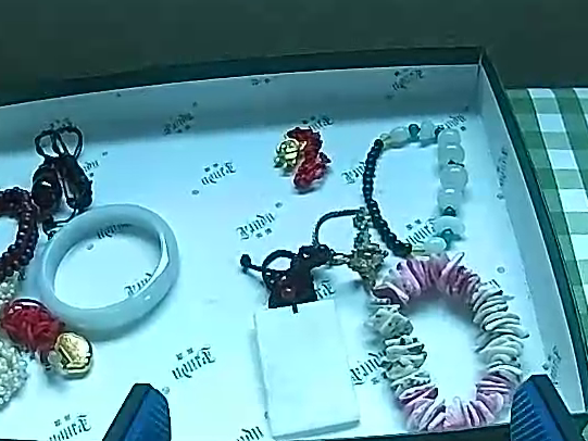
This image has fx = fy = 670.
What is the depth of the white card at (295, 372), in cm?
25.9
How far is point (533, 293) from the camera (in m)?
0.276
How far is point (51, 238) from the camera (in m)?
0.299
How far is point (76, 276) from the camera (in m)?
0.295
